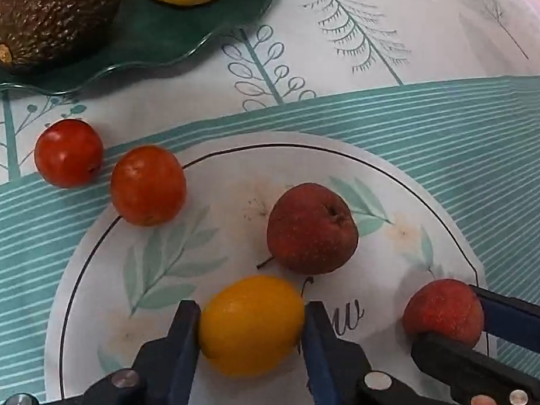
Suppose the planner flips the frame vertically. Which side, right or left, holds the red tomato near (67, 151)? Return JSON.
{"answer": "left"}
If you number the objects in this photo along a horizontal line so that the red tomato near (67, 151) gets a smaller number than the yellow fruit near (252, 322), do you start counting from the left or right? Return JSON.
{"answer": "left"}
